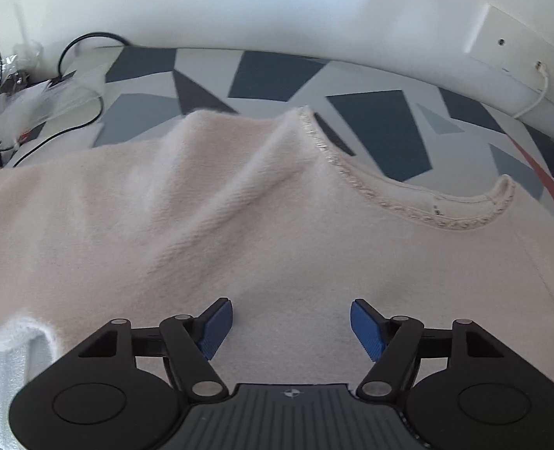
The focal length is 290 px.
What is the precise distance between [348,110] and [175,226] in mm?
205

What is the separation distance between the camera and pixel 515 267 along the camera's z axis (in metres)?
0.19

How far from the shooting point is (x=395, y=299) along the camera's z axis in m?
0.17

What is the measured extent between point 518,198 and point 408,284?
0.18m

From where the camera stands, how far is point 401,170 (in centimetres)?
23.7

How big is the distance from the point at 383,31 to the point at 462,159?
7.37 inches

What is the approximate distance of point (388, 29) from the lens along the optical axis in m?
0.28

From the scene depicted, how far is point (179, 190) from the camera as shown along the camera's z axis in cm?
19.9

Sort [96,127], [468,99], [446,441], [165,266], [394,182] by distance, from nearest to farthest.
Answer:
[446,441], [165,266], [394,182], [96,127], [468,99]

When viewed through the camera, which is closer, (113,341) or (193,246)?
(113,341)

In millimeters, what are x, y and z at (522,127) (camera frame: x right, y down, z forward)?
(379, -157, 310)

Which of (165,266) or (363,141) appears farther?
(363,141)

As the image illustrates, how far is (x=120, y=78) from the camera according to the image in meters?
0.30

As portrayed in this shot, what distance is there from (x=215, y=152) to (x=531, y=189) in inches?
13.69

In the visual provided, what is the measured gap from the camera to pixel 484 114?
309mm

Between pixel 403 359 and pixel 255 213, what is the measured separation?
14.2 cm

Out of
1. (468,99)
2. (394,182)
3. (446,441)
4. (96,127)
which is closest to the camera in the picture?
(446,441)

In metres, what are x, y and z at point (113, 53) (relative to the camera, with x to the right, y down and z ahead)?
(-0.244, -0.252, 0.322)

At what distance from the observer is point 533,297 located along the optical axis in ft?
0.55

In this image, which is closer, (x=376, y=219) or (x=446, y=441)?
(x=446, y=441)

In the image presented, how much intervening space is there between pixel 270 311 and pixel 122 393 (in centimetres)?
12.1

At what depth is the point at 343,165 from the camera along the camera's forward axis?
20.6 cm

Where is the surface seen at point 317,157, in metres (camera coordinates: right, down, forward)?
(0.029, -0.049, 0.208)
